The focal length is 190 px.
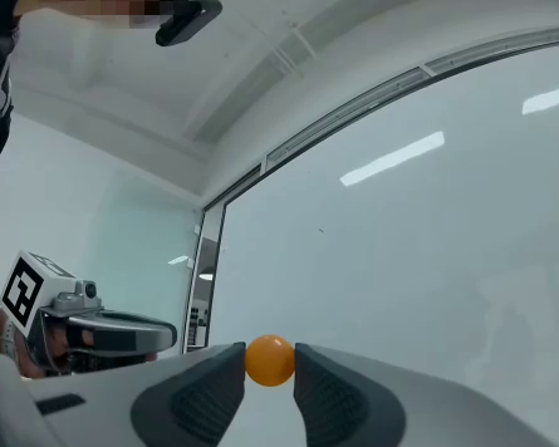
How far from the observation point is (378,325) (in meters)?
0.231

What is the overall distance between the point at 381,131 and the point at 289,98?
1.477m

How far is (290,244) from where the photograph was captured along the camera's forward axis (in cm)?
41.7

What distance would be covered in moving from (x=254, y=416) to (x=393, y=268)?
1.358 ft

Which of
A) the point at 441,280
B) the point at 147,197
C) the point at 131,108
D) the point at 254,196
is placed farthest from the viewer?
the point at 131,108

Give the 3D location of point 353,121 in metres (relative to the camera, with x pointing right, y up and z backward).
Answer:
(0.179, 0.251, -0.428)

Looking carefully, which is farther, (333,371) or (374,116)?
(374,116)

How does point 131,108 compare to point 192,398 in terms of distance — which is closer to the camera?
point 192,398

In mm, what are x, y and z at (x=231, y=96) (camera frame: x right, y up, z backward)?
(-539, 1519, -2029)

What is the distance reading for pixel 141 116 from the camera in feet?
6.055

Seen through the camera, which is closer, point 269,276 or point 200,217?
point 269,276

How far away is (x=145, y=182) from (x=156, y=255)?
0.690 meters

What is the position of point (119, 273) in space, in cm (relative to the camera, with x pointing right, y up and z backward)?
(-122.6, -34.7, -114.8)

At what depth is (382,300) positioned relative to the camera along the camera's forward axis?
244mm

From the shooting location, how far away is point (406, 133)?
318 millimetres

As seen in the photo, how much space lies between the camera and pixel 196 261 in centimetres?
166.9

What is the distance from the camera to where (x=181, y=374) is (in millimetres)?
53

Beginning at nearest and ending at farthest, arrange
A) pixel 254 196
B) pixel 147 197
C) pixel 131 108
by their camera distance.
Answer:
pixel 254 196 < pixel 147 197 < pixel 131 108

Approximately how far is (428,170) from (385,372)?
12.84 inches

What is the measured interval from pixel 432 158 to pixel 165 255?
177.7cm

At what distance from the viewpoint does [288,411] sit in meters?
0.248

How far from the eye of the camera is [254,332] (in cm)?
38.8

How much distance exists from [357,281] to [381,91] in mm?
1107
